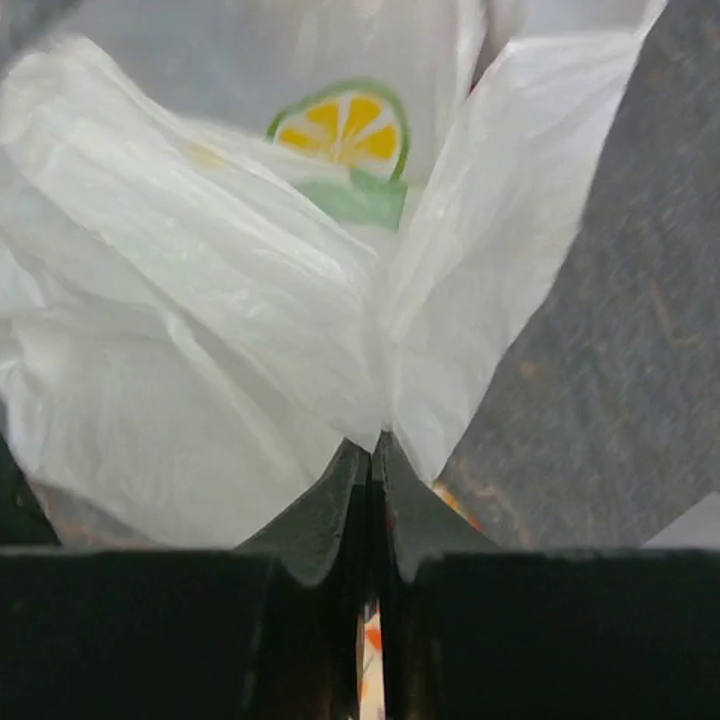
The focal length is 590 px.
(1) Are the gripper fingertips closer than 40 cm to the citrus slice?
Solution: yes
(2) From the tips of the fingers, how far forward along the approach axis is the bag at pixel (186,326)? No need to be exact.
Solution: 14 cm
(3) Is the bag at pixel (186,326) further left than the gripper is?
Solution: yes
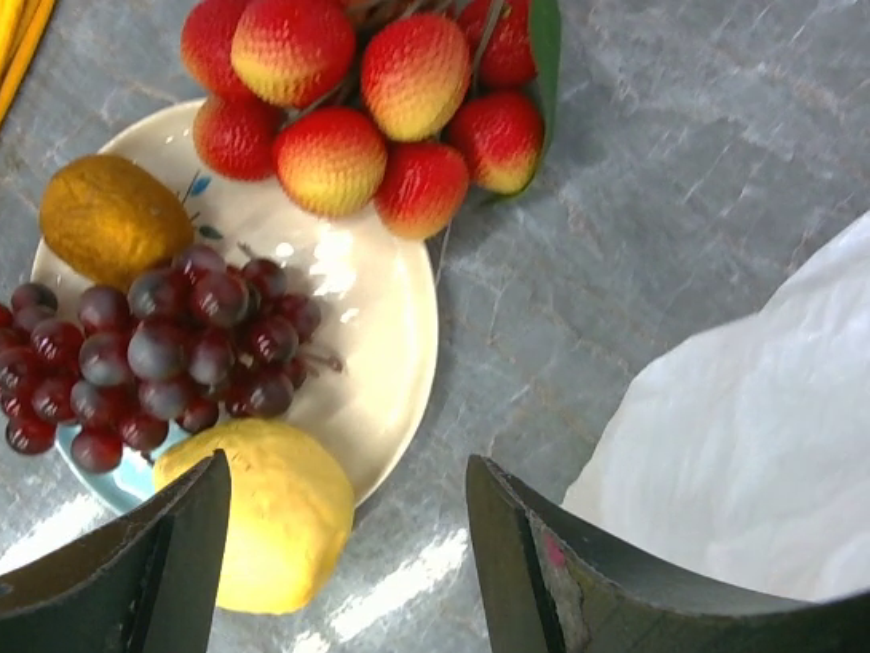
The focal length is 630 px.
(4) Are the gripper fingertips closer than 4 cm to the lemon at pixel (292,498)?
Solution: no
(5) From the tips of the fingers, how far forward along the approach axis is the plate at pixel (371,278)? No need to be exact.
Solution: 13 cm
(6) Is the white bag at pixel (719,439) further left than the gripper is?
Solution: no
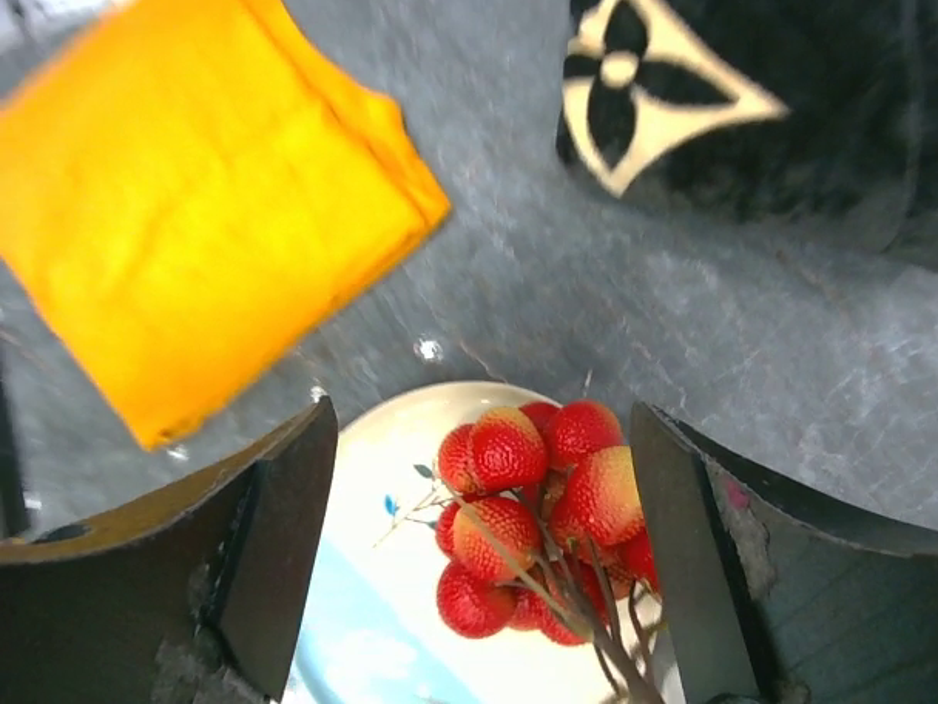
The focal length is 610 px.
(7) Are the gripper fingertips closer than 11 cm to the plate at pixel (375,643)?
Solution: no
